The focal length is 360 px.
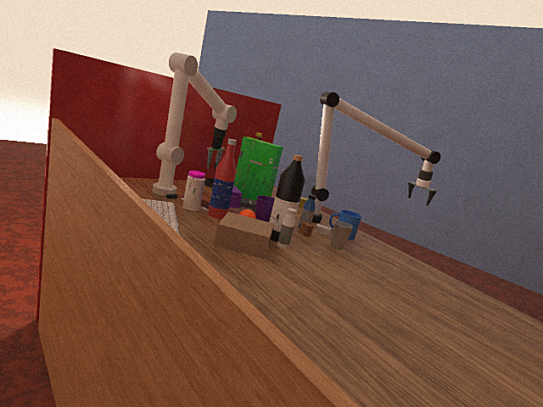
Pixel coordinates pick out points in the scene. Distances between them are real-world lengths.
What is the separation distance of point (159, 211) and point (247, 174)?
517 mm

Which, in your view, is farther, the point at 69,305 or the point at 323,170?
the point at 323,170

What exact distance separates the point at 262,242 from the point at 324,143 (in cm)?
61.5

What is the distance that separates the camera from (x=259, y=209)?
1365mm

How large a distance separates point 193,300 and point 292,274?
1.869 ft

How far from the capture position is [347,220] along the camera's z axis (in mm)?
1463

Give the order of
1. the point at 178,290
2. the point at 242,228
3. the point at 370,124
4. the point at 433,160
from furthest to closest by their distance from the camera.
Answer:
the point at 433,160
the point at 370,124
the point at 242,228
the point at 178,290

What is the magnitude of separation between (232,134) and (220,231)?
97.4cm

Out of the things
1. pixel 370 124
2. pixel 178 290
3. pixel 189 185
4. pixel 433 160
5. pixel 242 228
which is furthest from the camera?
pixel 433 160

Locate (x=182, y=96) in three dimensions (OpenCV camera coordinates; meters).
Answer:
(-0.344, -0.416, 1.380)

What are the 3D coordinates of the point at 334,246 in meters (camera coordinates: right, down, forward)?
(0.238, 0.161, 1.337)

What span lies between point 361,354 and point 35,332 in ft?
4.991

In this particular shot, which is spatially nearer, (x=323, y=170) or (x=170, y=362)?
(x=170, y=362)

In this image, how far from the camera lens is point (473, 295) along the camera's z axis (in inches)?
47.69

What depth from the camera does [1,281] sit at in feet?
6.129

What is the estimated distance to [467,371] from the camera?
30.79 inches

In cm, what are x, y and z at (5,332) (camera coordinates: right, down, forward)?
(-115.8, 56.3, 154.9)

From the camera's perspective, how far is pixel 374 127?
61.06 inches

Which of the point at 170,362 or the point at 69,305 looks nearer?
the point at 170,362

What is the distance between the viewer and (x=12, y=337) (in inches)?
60.43

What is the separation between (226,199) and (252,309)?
3.098ft

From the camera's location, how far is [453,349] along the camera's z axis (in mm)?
855

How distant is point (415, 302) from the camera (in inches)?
41.62
